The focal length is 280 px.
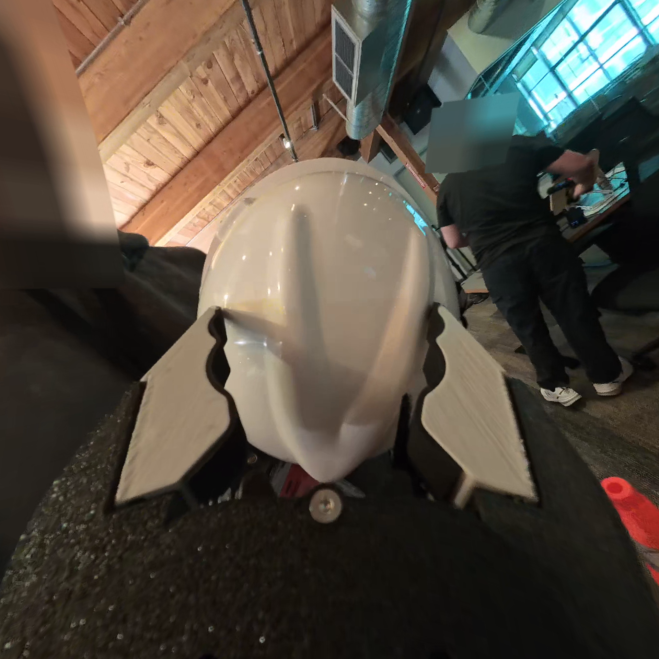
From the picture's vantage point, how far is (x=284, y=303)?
122mm

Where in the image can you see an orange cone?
(627, 513)

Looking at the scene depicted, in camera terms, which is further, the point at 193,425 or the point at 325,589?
the point at 193,425

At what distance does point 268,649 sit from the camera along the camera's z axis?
0.04 metres

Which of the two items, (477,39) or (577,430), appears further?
(477,39)

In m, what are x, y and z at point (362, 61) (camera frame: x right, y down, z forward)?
(0.264, -2.160, 2.229)

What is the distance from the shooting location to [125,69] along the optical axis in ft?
5.86

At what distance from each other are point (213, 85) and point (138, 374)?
127.39 inches

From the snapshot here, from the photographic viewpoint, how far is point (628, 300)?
1233 mm

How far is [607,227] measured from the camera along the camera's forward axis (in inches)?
57.90

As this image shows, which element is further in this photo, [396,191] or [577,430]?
[577,430]

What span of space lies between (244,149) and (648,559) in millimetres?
3723

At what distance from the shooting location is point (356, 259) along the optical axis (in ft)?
0.41

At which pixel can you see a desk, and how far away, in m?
(599,214), 1.424 m

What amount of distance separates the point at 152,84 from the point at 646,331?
3.41 meters

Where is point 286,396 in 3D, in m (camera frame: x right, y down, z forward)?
(-0.020, 0.031, 0.128)

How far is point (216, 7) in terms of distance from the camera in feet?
5.76

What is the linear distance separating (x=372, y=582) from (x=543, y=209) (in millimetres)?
1643

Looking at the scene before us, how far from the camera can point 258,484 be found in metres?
0.06
